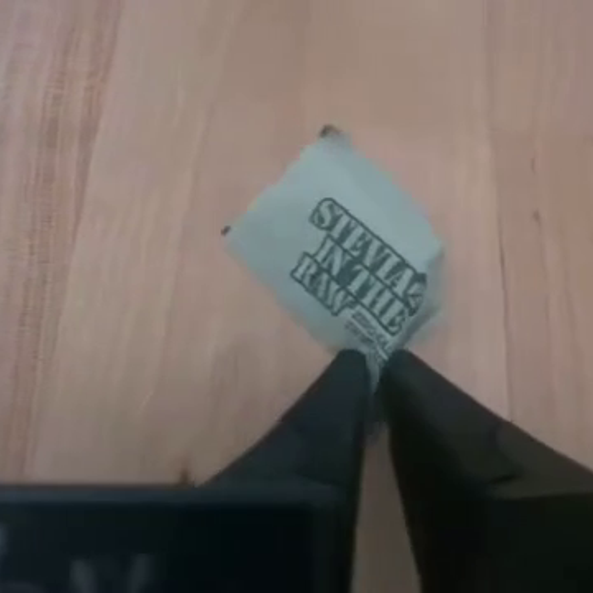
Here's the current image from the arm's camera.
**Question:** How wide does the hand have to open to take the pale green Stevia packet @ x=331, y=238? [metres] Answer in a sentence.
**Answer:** Width-wise, the pale green Stevia packet @ x=331, y=238 comes in at 0.039 meters.

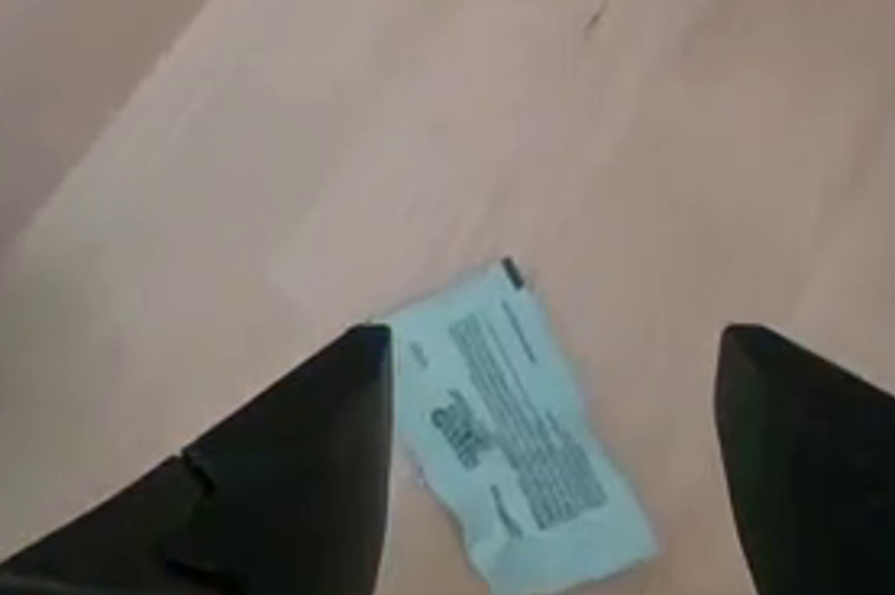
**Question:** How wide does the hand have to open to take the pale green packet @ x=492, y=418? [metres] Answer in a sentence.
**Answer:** Width-wise, the pale green packet @ x=492, y=418 comes in at 0.034 meters.

